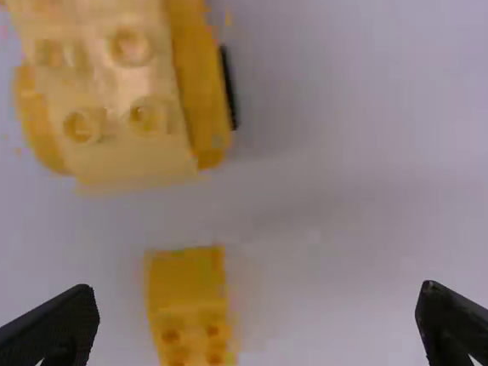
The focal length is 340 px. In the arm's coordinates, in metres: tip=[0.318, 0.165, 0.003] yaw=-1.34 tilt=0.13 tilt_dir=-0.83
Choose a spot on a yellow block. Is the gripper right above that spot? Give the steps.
Yellow block: at (187, 311)
Going straight down, the gripper lands at: (244, 230)
Offset right in the picture ~ -0.023 m
Offset up in the picture ~ -0.017 m
Picture right, in the arm's axes = (cos(yaw), sin(yaw)) = (cos(-1.34), sin(-1.34)) = (0.229, -0.973)
Picture up, in the arm's axes = (-sin(yaw), cos(yaw)) = (0.973, 0.229)
Move = offset right * picture right + offset up * picture up = -0.023 * (0.229, -0.973) + (-0.017) * (0.973, 0.229) = (-0.022, 0.018) m
Target = tip + move = (0.318, 0.165) + (-0.022, 0.018) = (0.296, 0.183) m
Distance to move = sqrt((-0.022)**2 + 0.018**2) = 0.028 m
Lined up (within 0.02 m)? 0.028 >= 0.02, so no
